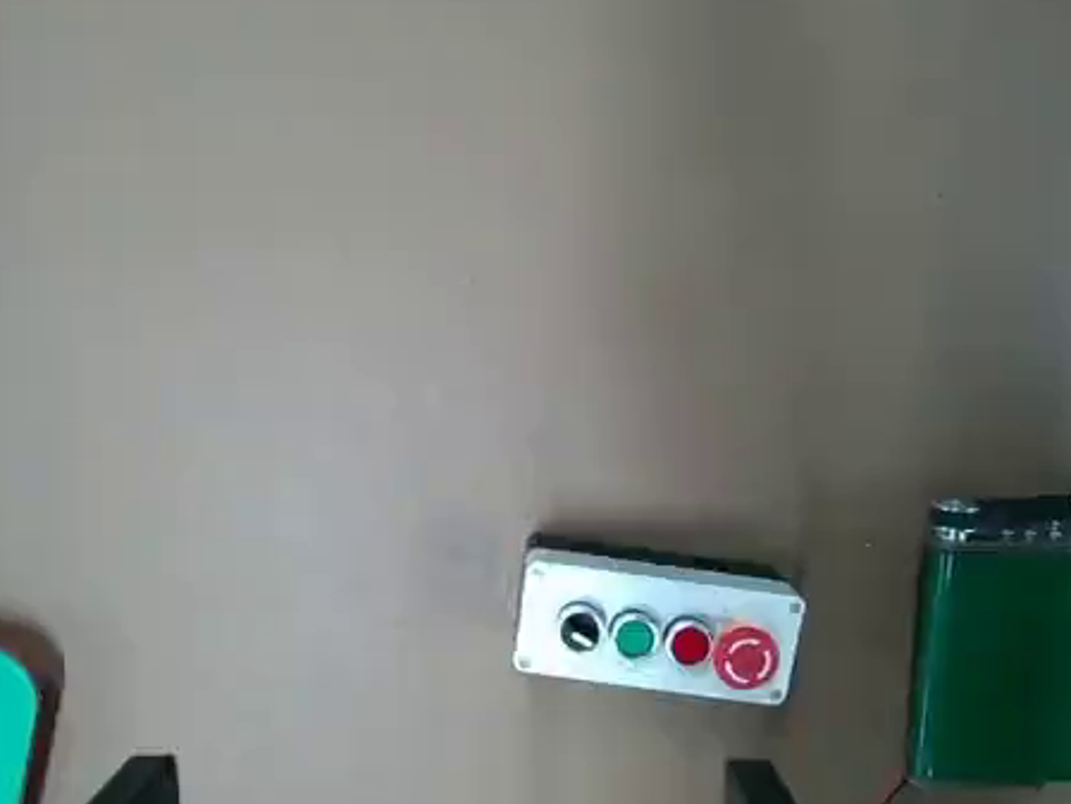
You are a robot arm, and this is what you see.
(1) Estimate the true distance between the green button @ column 633, row 633 and the red button @ column 745, row 650.
[A] 3.5 cm
[B] 12.8 cm
[C] 6.7 cm
[D] 24.5 cm
Solution: C
(2) Width of the red button @ column 745, row 650 please.
[A] 0.5 cm
[B] 3.8 cm
[C] 0.9 cm
[D] 1.9 cm
Solution: B
